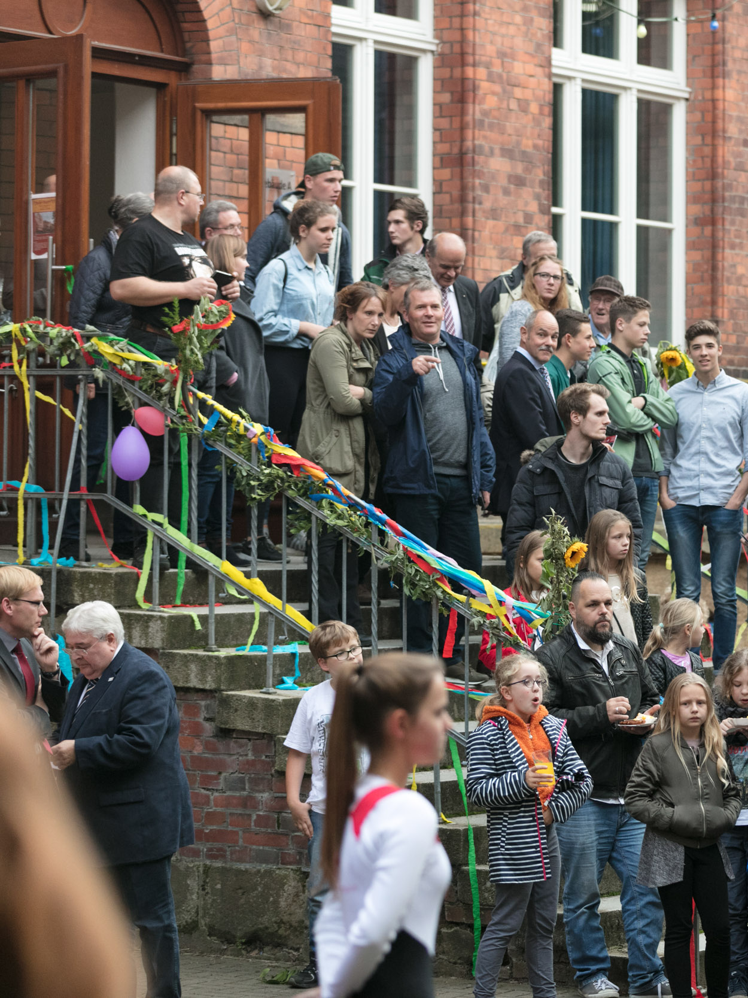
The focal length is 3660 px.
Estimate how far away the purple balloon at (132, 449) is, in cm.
1800.0
